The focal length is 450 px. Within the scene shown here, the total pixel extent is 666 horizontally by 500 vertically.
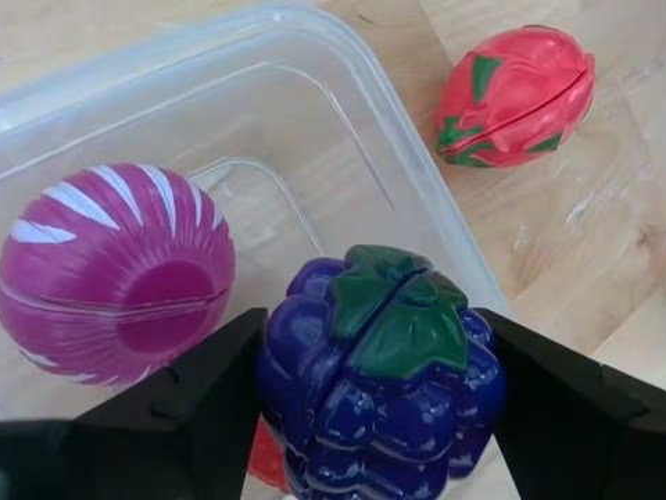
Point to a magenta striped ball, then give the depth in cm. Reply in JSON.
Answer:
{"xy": [114, 290], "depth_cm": 9.5}

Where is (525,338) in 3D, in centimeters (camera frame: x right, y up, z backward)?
(3.7, -1.7, -8.6)

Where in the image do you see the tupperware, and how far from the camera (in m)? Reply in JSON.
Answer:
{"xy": [343, 127], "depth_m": 0.169}

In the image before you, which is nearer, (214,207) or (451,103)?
(214,207)

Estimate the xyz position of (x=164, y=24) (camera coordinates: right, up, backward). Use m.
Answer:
(-0.056, 0.074, -0.148)

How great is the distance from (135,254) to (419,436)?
6.8 centimetres

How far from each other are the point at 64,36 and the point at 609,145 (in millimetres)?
235

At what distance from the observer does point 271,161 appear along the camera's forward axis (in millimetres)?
158

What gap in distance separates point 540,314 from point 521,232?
37 millimetres

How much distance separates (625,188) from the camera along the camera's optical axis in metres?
0.22

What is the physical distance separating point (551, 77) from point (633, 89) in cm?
11.4

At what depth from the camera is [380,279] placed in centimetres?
8.0

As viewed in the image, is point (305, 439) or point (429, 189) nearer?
point (305, 439)

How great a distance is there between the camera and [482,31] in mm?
196

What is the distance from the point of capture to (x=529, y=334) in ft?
0.29

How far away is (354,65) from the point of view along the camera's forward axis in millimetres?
115

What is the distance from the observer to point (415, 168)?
0.585 feet

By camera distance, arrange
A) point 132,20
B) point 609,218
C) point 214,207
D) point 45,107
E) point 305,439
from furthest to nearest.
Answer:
point 609,218 → point 132,20 → point 214,207 → point 45,107 → point 305,439

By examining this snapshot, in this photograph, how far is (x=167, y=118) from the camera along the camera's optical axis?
146 millimetres
